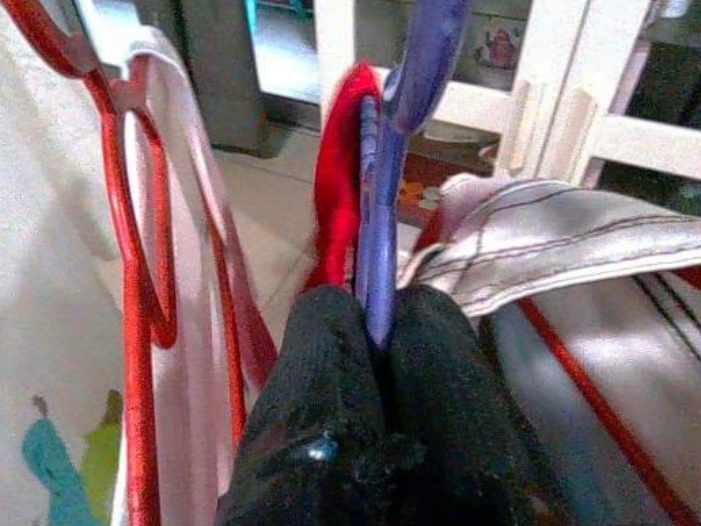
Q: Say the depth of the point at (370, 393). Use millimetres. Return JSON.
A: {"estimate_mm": 69}
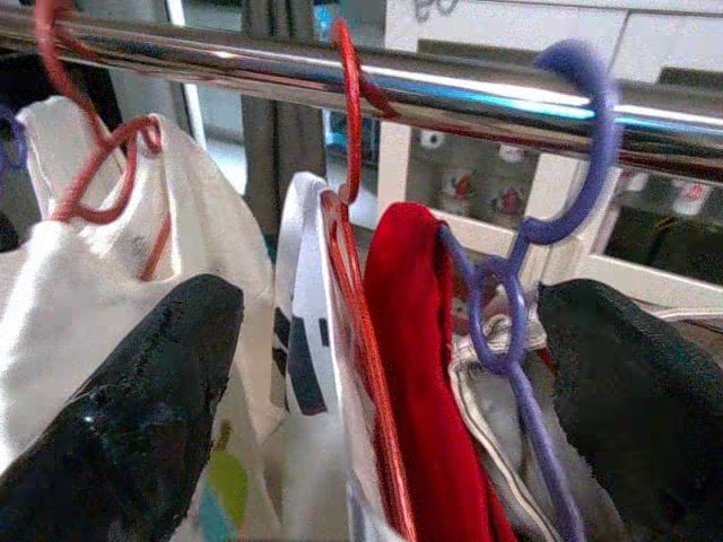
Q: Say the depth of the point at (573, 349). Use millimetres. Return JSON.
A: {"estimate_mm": 89}
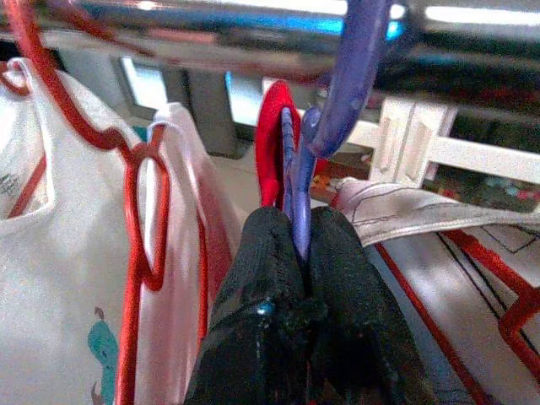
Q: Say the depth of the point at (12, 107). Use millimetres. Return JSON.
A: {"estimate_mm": 277}
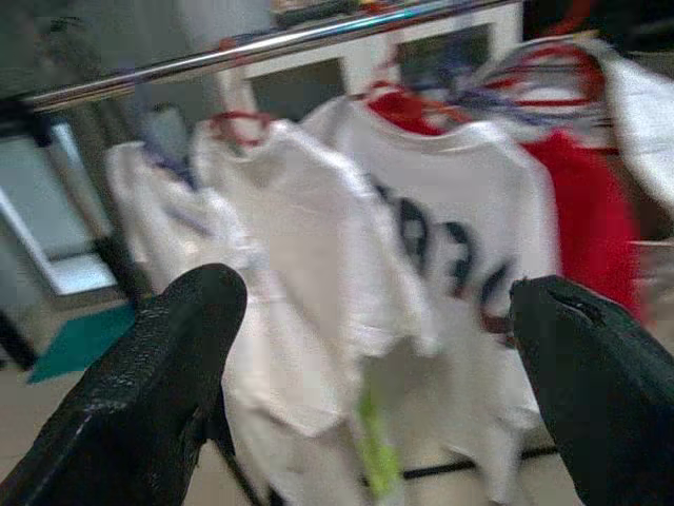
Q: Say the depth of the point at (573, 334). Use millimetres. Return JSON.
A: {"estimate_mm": 77}
